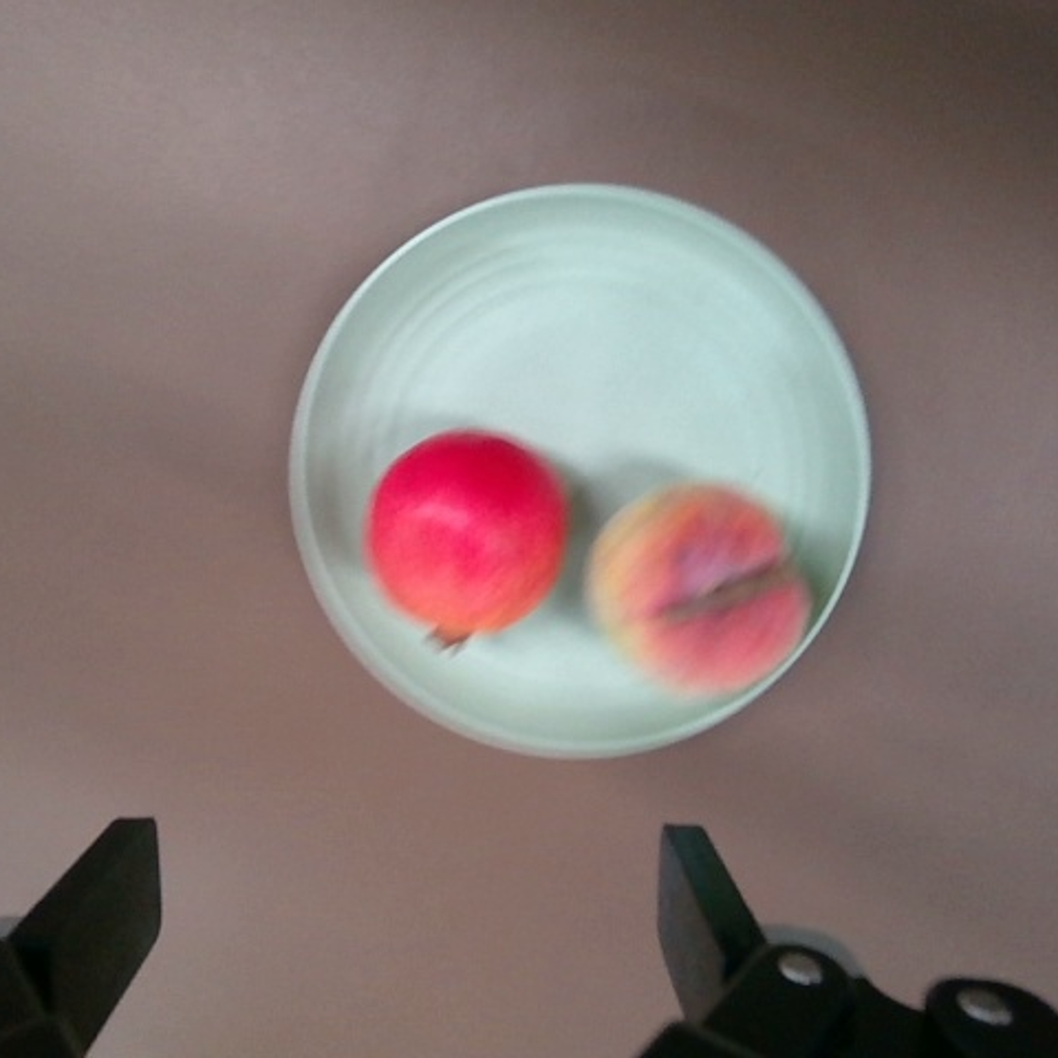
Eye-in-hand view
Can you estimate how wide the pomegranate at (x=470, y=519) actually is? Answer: 7.6 centimetres
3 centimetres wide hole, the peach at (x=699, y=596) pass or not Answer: no
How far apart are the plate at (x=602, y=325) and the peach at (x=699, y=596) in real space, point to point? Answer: 11.8 centimetres
